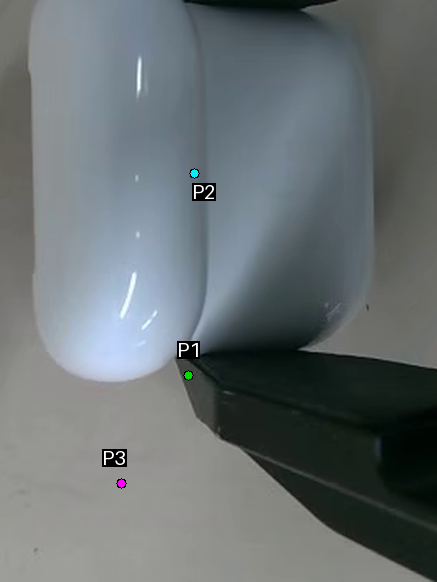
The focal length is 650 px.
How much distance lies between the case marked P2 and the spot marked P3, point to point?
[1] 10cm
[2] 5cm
2
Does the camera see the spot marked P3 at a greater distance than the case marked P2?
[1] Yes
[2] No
1
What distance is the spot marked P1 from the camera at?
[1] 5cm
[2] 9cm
2
